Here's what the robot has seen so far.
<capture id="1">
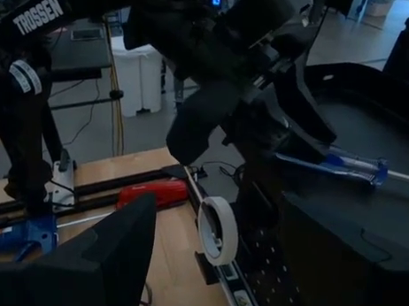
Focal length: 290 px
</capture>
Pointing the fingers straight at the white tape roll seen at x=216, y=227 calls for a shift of 30 mm to the right and 190 mm down.
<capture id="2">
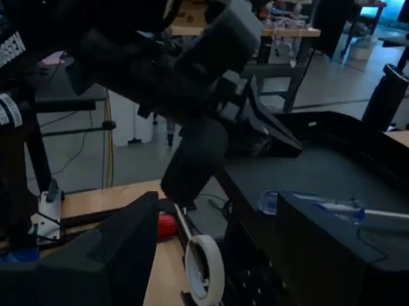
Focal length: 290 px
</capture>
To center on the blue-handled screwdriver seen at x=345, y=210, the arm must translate right.
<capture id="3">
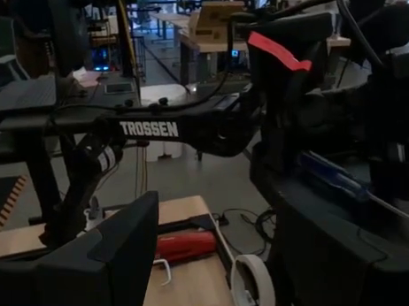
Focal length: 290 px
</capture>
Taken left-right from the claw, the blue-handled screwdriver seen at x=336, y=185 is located 159 mm to the right.
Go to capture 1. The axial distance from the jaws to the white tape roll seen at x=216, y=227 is 252 mm.
